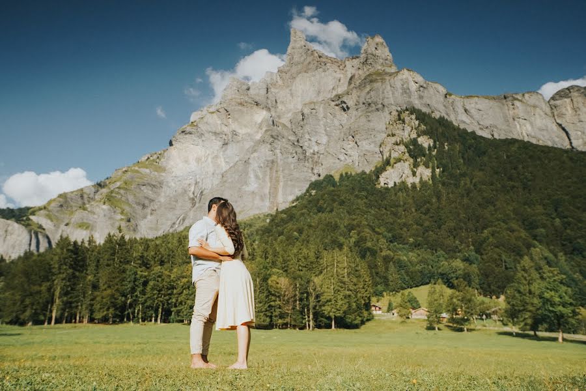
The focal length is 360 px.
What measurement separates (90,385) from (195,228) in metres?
3.40

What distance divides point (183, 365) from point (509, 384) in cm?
660

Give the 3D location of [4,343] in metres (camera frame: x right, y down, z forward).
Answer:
(-18.46, 9.45, 23.00)

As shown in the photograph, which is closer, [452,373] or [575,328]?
[452,373]

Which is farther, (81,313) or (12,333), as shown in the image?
(81,313)

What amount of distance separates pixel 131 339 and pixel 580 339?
67.9 meters

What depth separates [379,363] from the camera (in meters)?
11.8

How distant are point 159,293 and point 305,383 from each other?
66534 mm

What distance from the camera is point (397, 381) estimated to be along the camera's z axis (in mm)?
6090

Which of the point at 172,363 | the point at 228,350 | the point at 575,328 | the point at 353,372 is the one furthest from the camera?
the point at 575,328

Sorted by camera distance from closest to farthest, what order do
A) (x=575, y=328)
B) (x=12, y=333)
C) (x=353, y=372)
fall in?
1. (x=353, y=372)
2. (x=12, y=333)
3. (x=575, y=328)

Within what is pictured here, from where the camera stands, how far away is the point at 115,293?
60.1m

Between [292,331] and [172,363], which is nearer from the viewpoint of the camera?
[172,363]

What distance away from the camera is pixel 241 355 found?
279 inches

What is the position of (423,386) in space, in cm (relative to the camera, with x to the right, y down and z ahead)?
(211, 308, 579)

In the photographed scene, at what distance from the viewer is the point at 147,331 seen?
43188 mm

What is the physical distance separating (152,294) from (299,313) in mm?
27003

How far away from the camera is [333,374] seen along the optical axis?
6.57 meters

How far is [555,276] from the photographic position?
55531 mm

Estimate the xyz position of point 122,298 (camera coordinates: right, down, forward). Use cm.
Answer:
(-2891, 1745, 6072)

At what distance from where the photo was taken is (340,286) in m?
73.2

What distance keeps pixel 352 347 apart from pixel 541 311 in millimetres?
42806

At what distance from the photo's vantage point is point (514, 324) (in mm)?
63781
